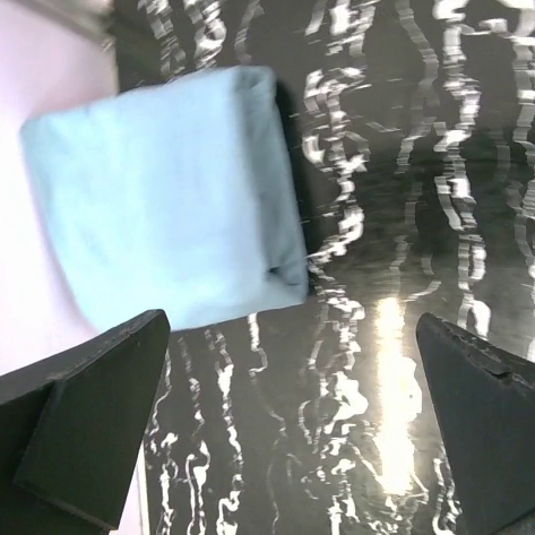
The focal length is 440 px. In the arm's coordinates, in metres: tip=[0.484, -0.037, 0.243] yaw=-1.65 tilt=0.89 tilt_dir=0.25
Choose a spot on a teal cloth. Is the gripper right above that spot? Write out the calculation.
Teal cloth: pixel (164, 189)
Going straight down, the gripper lands at: (397, 283)
Error right in the picture ~ -0.182 m
Error up in the picture ~ 0.075 m
Picture right, in the arm's axes = (cos(yaw), sin(yaw)) = (cos(-1.65), sin(-1.65)) = (-0.079, -0.997)
Picture up, in the arm's axes = (-sin(yaw), cos(yaw)) = (0.997, -0.079)
Move = error right * picture right + error up * picture up = -0.182 * (-0.079, -0.997) + 0.075 * (0.997, -0.079) = (0.089, 0.176) m
Target = tip + move = (0.484, -0.037) + (0.089, 0.176) = (0.573, 0.139) m
Distance to move = sqrt(0.089**2 + 0.176**2) = 0.197 m
Lined up (within 0.02 m)? 0.197 >= 0.02, so no
